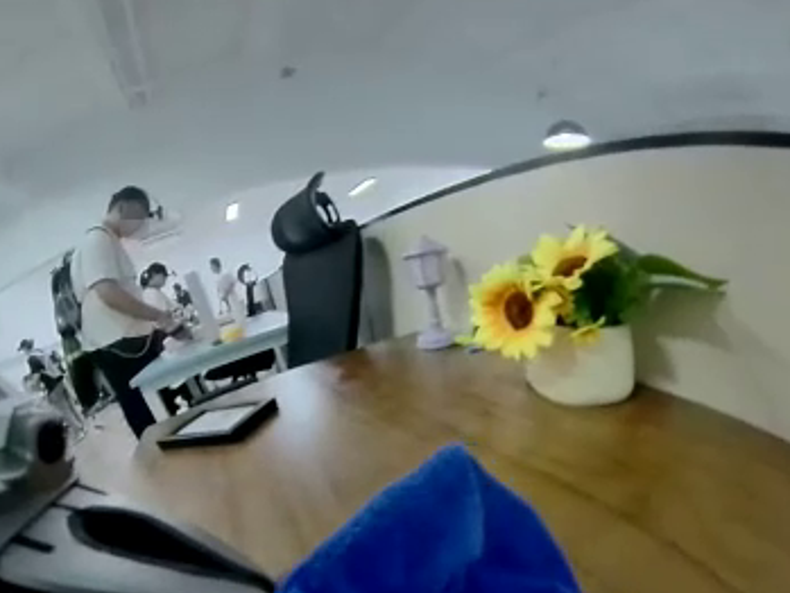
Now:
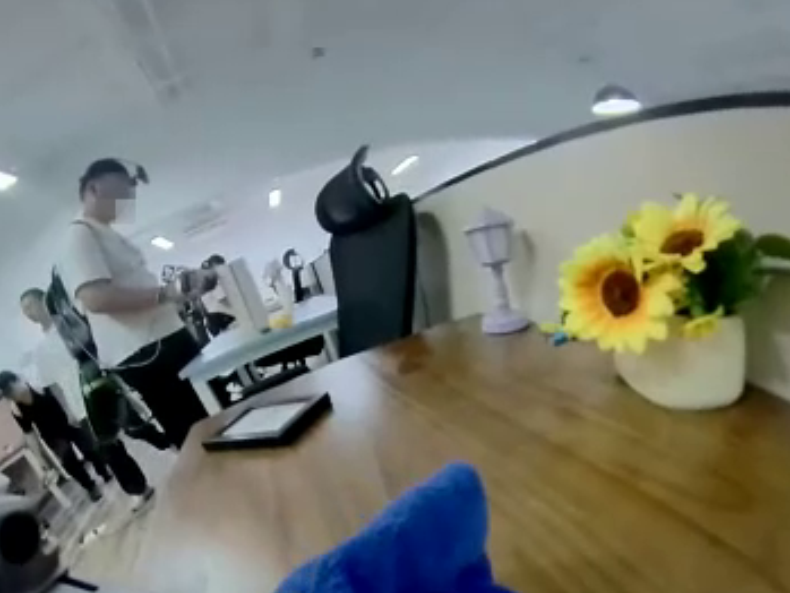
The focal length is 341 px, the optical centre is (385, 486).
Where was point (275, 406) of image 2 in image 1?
[226, 409]
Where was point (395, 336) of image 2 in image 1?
[340, 350]
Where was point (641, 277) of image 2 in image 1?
[532, 295]
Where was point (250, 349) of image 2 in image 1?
[201, 361]
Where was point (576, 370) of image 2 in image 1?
[494, 377]
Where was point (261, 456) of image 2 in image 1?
[212, 452]
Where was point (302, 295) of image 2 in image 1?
[254, 310]
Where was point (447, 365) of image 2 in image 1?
[383, 375]
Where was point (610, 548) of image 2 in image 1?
hidden
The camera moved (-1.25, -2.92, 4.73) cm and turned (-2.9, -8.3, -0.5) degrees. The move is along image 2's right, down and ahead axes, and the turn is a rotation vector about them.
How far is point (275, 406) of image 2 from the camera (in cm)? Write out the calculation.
In image 1: (226, 409)
Lens distortion: too large to triangulate
Estimated depth ≈ 48.0 cm
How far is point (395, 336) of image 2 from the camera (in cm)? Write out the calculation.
In image 1: (340, 350)
Lens distortion: too large to triangulate
Estimated depth ≈ 75.1 cm
